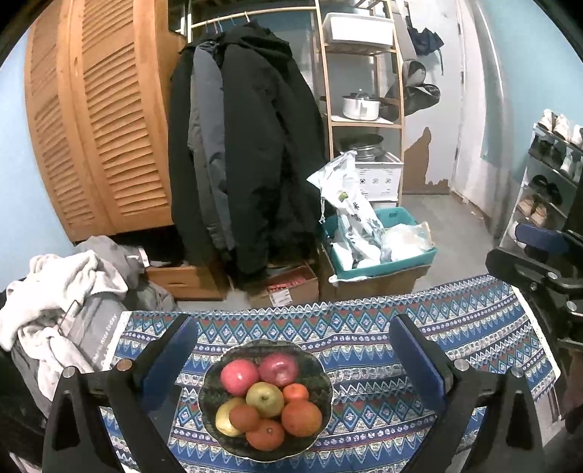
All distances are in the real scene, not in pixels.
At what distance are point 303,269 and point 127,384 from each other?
90.3 cm

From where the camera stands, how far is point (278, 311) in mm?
509

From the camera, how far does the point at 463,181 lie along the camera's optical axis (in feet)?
5.12

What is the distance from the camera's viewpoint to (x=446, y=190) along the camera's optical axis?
1727 mm

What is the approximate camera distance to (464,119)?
1.32 meters

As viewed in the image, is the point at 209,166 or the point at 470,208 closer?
the point at 209,166

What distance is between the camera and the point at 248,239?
65.0cm

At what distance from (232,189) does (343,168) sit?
1.141 feet

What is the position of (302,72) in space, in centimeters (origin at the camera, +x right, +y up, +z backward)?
(4.8, 74.8, -86.6)

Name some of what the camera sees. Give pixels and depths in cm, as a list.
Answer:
- bowl [212,375]: 37.1 cm
- yellow fruit [224,419]: 28.4 cm
- yellow-green apple [265,400]: 29.8 cm
- patterned cloth [464,334]: 40.7 cm

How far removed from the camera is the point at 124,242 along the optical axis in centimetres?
85.7

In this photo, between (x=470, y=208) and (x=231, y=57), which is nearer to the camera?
(x=231, y=57)

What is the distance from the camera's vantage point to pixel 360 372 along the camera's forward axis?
0.37 meters

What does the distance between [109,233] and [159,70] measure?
0.67 metres

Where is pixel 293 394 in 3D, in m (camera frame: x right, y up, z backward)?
(0.004, -0.269, -0.331)

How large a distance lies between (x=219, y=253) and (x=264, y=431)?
580mm

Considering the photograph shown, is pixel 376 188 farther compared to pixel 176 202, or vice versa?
pixel 376 188

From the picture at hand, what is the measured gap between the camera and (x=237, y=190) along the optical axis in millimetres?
578
